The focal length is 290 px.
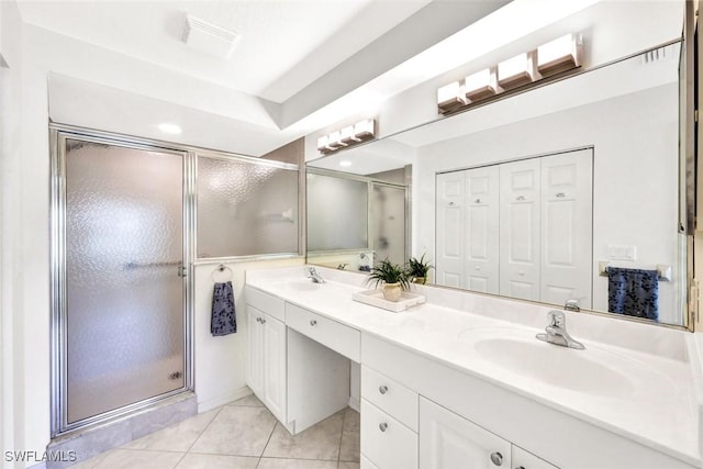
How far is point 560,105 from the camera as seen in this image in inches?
45.2

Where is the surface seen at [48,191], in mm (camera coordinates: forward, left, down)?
(1548, 1629, -231)

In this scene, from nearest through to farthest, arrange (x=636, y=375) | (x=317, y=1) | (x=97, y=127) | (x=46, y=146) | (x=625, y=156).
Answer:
(x=636, y=375) → (x=625, y=156) → (x=317, y=1) → (x=46, y=146) → (x=97, y=127)

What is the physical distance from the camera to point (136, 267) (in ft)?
6.15

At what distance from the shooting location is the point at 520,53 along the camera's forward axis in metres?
1.20

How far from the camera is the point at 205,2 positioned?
125cm

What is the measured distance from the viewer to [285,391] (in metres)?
1.76

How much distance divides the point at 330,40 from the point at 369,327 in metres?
1.44

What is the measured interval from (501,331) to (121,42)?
2292 millimetres

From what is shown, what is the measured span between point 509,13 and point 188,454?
2.65 m

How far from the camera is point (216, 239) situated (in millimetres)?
2166

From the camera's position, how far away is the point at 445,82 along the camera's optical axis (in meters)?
1.46

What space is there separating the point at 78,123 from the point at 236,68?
101cm

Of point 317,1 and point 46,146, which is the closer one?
point 317,1

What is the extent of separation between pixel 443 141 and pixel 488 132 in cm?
24

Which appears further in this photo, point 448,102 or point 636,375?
point 448,102

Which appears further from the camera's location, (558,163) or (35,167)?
(35,167)

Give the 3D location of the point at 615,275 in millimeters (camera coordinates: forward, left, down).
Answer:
(1037, -953, 147)

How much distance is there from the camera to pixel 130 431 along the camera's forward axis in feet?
5.88

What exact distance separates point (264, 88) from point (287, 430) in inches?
88.9

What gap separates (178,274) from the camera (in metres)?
2.03

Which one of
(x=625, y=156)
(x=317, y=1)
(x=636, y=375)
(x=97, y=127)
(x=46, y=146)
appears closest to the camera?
(x=636, y=375)

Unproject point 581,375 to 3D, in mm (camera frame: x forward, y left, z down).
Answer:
(968, -775, 473)
